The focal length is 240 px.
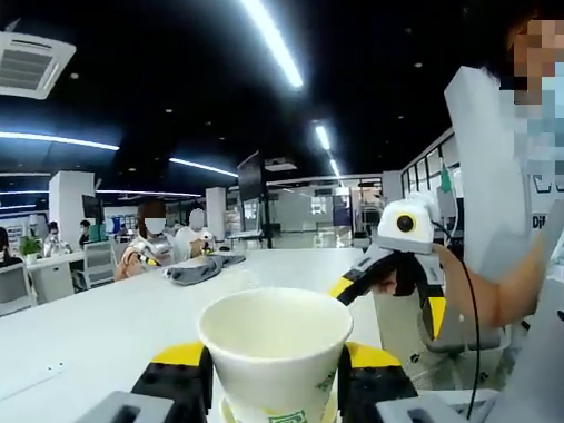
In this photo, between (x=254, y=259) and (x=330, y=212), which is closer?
(x=254, y=259)

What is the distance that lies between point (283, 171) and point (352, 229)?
2287 mm

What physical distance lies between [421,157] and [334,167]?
2.448 m

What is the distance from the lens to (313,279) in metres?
0.903

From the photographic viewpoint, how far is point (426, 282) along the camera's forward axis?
8.67 inches

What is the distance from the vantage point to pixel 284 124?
397.4cm

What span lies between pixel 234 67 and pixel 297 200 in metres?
4.012

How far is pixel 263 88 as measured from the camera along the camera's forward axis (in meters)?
2.783

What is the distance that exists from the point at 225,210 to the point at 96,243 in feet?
14.028

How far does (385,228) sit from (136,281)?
1173 mm

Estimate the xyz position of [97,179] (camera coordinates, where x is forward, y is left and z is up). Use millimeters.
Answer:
(4874, 4961, 1032)

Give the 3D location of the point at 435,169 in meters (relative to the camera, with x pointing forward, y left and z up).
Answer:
(4.638, -3.602, 1.091)

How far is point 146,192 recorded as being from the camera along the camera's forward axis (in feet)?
18.606

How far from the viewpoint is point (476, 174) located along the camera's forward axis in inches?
72.93

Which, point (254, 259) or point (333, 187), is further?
point (333, 187)

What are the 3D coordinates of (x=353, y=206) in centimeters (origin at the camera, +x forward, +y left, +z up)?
(591.2, -184.2, 15.3)

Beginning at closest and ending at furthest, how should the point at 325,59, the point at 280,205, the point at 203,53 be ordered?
the point at 203,53
the point at 325,59
the point at 280,205

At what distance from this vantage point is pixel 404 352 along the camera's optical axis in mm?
1292

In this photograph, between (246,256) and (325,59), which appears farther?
(325,59)

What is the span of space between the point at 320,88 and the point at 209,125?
1918 millimetres

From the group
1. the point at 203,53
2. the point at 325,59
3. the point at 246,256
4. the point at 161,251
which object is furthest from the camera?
the point at 325,59

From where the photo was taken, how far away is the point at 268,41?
1695mm

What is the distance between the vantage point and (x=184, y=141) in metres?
4.138
